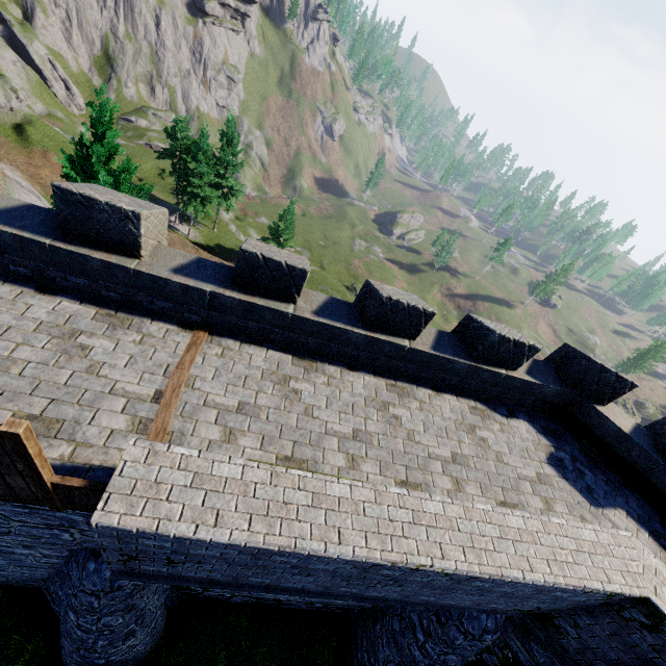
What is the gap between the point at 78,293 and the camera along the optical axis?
642 cm

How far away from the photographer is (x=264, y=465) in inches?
177

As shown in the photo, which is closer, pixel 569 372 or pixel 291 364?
pixel 291 364

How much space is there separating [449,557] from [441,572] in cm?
22

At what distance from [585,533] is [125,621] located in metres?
9.02

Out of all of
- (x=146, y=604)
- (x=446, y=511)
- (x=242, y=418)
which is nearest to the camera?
(x=446, y=511)

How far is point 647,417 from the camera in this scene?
68.1 metres

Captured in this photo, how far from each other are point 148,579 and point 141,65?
83.8 meters

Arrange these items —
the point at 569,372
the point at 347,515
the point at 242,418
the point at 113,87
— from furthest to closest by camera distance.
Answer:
the point at 113,87 → the point at 569,372 → the point at 242,418 → the point at 347,515

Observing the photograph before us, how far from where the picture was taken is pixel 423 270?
77.1m

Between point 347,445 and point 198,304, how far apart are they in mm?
3978

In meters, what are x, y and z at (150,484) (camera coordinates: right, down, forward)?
(-2.13, 1.76, 3.88)

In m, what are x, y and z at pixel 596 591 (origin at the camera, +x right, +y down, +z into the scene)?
(4.04, 3.96, 5.10)

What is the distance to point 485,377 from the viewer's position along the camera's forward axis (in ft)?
26.7

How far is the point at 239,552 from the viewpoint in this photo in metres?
4.07

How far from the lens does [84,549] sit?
6.11 m

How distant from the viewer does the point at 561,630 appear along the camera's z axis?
259 inches

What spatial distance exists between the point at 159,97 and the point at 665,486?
280 ft

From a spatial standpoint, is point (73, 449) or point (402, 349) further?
point (402, 349)

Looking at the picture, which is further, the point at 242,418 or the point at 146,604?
the point at 146,604

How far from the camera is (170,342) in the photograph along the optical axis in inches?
255

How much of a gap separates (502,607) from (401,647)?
14.1 ft

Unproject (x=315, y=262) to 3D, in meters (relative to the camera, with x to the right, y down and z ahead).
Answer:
(-3.14, -12.86, 60.97)
